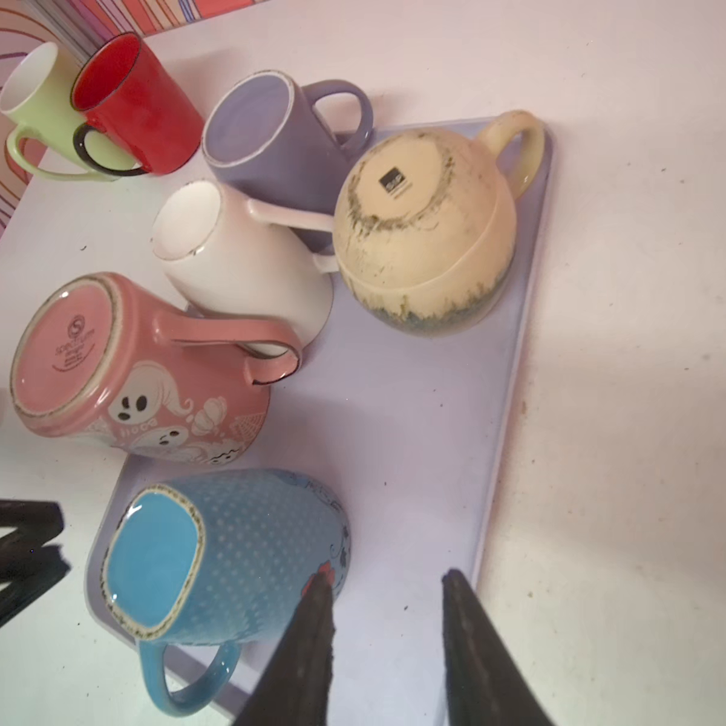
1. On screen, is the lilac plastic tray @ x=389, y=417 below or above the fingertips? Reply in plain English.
In the image, the lilac plastic tray @ x=389, y=417 is above the fingertips.
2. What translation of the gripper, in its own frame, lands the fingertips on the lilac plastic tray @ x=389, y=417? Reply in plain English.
The TCP reaches the lilac plastic tray @ x=389, y=417 after a tool-frame translation of 0.8 cm right, 5.7 cm down and 15.2 cm forward.
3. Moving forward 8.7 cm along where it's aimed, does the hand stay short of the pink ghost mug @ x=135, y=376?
Yep.
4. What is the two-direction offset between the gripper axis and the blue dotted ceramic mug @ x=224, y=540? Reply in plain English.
To center the blue dotted ceramic mug @ x=224, y=540 on the tool axis, the gripper moves 6.2 cm left and 4.8 cm down.
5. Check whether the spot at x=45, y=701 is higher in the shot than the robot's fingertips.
Nope.
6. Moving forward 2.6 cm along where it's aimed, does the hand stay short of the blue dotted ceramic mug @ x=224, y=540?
Yep.
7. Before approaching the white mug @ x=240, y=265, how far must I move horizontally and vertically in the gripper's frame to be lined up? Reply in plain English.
The alignment correction needed for the white mug @ x=240, y=265 in the end effector's frame is 7.6 cm left and 2.9 cm up.
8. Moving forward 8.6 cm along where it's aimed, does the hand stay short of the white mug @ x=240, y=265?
Yep.
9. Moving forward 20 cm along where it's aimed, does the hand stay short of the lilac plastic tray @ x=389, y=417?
Nope.
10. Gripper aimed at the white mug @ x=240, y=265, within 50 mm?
Nope.
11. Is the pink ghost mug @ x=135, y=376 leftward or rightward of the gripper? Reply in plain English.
The side of the gripper that the pink ghost mug @ x=135, y=376 is on is the left.
